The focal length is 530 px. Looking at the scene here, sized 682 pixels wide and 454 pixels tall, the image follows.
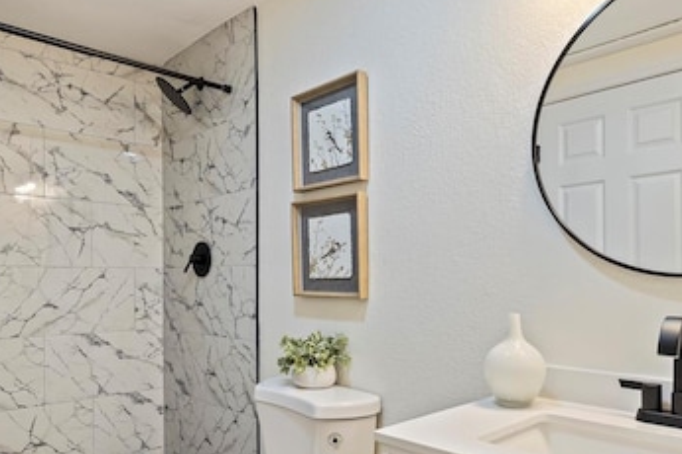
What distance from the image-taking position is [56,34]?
2437 millimetres

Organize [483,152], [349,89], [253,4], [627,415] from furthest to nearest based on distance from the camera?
[253,4], [349,89], [483,152], [627,415]

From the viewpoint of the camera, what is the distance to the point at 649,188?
1.17m

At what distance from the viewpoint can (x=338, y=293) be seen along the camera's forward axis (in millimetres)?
1769

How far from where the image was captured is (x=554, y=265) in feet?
4.22

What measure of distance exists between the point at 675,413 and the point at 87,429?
2.38 meters

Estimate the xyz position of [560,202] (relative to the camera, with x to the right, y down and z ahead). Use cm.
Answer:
(52, -5, 128)

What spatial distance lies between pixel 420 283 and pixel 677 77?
771 mm

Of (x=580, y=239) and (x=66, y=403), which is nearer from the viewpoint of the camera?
(x=580, y=239)

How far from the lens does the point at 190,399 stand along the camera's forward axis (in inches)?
96.7

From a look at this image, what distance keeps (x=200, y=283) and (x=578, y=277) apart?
5.69 ft

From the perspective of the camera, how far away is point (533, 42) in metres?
1.38

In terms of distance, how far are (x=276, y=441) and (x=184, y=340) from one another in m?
1.06

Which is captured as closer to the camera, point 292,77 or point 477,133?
point 477,133

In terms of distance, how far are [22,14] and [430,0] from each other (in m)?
1.72

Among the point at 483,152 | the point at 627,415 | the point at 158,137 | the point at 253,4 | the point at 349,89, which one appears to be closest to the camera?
the point at 627,415

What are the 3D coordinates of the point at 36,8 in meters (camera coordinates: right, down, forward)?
(-1.25, -0.88, 2.20)

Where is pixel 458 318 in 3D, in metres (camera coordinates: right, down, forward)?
(0.32, 0.26, 1.45)

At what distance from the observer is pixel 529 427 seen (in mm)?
1133

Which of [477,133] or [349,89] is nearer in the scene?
[477,133]

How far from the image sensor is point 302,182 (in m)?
1.94

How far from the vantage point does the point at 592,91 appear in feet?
4.14

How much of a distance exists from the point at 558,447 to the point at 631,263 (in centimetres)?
43
